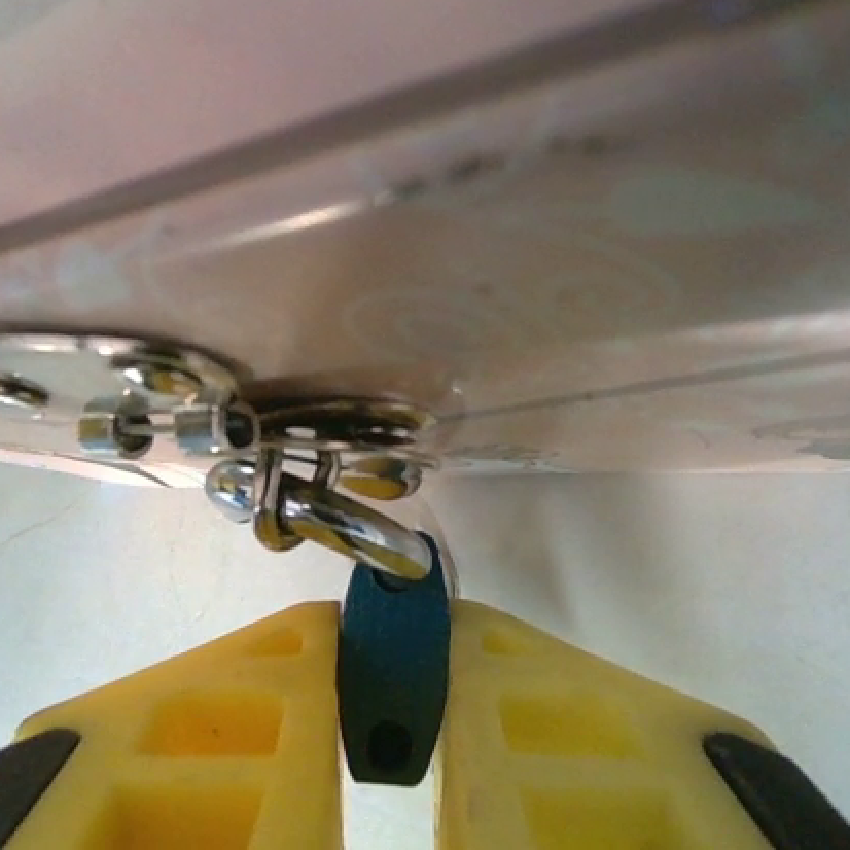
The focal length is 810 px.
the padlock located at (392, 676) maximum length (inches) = 0.8
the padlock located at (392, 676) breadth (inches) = 0.4
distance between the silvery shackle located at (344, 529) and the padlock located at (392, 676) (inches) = 0.6
